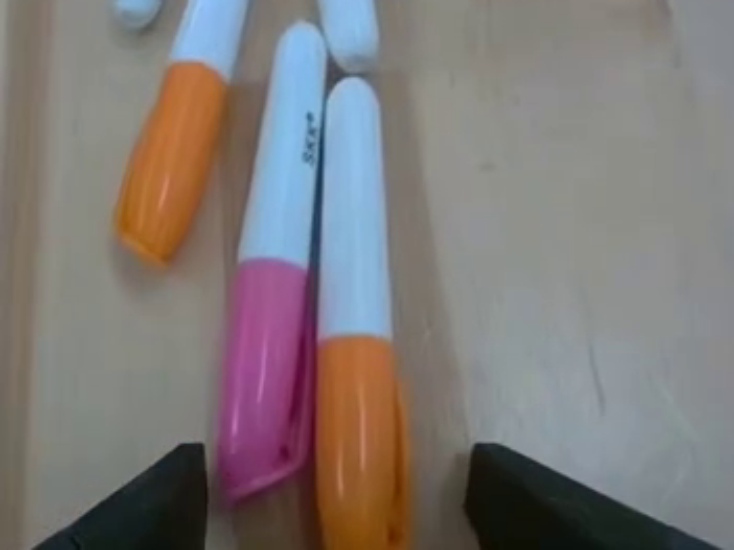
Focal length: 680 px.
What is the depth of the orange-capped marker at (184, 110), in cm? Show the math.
True span ≈ 1.1 cm
Edge pixels: (158, 101), (219, 122)
Span in pixels = √((219 - 158)² + (122 - 101)²) = 65 px
Depth = focal length × true span / span in pixels = 680 × 1.1 / 65 = 11.5 cm
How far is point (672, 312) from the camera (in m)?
0.114
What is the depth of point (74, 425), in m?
0.115
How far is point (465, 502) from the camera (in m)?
0.108
